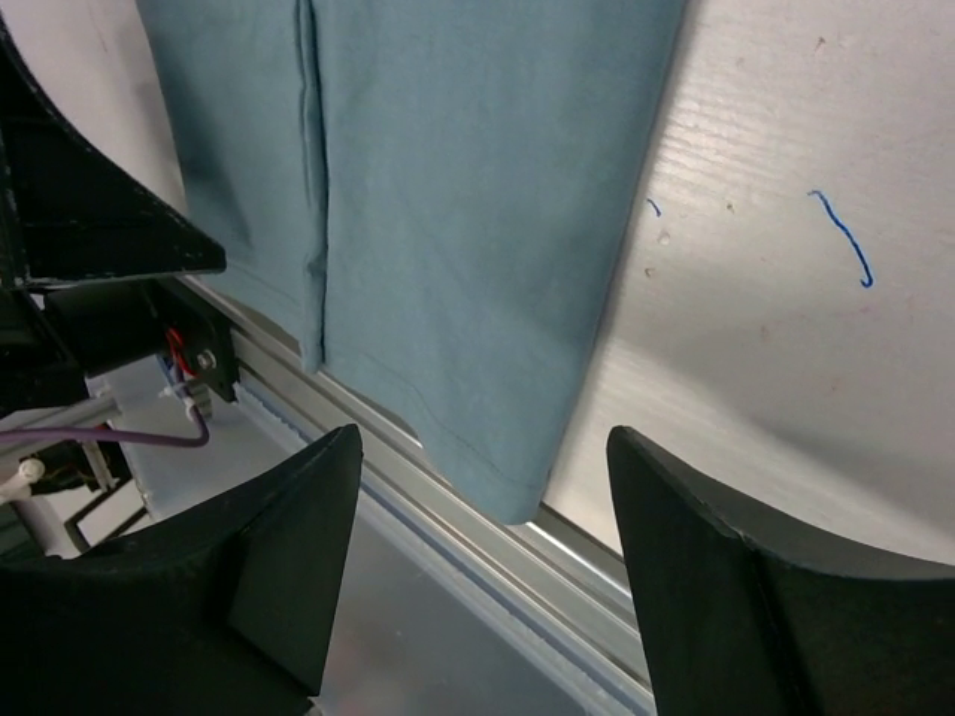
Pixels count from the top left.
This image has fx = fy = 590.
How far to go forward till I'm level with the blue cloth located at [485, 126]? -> 8cm
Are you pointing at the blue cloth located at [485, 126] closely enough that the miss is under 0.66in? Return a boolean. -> False
